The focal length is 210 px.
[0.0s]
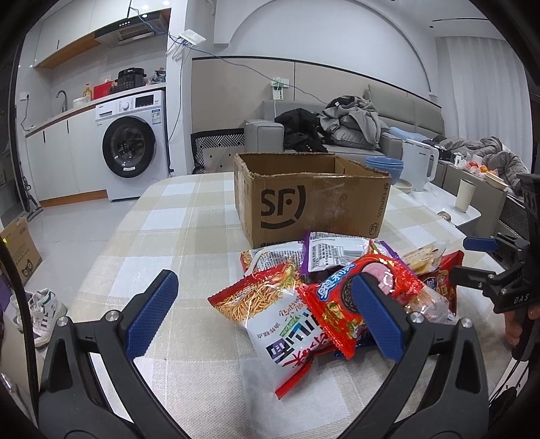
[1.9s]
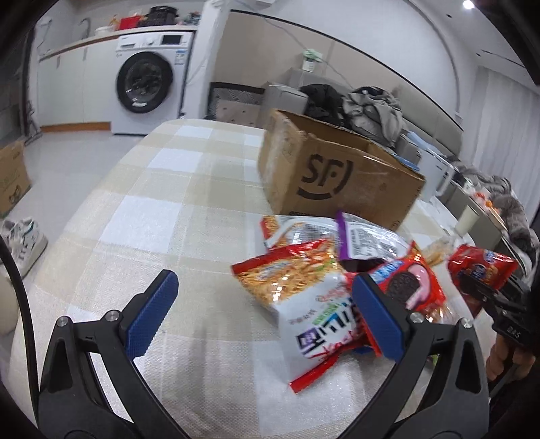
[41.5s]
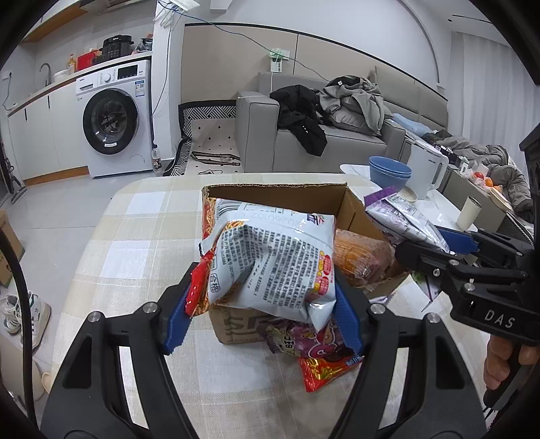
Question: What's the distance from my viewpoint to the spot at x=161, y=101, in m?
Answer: 1.30

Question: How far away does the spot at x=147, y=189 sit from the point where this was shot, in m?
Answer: 0.50

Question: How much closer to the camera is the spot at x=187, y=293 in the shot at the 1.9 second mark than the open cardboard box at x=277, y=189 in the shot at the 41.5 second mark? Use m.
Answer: 0.13

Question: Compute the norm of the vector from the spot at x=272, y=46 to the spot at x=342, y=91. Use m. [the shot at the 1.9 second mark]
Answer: 1.03

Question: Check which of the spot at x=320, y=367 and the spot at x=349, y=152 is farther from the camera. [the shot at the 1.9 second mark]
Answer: spot at x=349, y=152

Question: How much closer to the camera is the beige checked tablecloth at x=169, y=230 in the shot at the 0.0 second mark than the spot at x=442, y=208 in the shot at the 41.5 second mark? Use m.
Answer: 0.51

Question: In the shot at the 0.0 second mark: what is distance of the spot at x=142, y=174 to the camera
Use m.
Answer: 1.63

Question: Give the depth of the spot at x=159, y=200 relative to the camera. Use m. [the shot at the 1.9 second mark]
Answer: 0.24

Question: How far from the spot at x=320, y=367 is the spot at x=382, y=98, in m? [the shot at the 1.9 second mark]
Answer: 2.61

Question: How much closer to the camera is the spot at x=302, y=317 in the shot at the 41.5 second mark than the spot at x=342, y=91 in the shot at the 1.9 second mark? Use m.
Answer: 2.05

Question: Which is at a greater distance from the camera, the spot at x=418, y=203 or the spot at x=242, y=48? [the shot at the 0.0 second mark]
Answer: spot at x=242, y=48

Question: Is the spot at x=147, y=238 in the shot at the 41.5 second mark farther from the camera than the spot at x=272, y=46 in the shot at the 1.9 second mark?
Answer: No

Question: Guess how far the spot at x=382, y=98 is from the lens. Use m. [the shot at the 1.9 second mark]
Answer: 1.84

